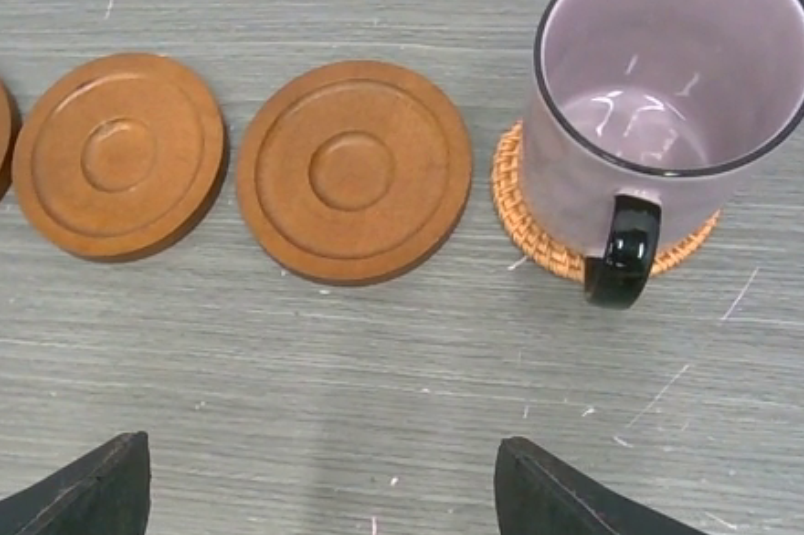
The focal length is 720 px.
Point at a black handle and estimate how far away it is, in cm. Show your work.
Location: (614, 276)
Edges: (604, 306), (640, 199)
Size in pixels = sqrt((640 - 604)^2 + (306 - 199)^2) = 113 px
Real size ≈ 3.6 cm
Depth = focal length * real size / size in pixels = 720 * 3.6 / 113 = 22.9 cm
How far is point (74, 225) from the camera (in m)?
0.344
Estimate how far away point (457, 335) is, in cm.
31.4
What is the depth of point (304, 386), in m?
0.320
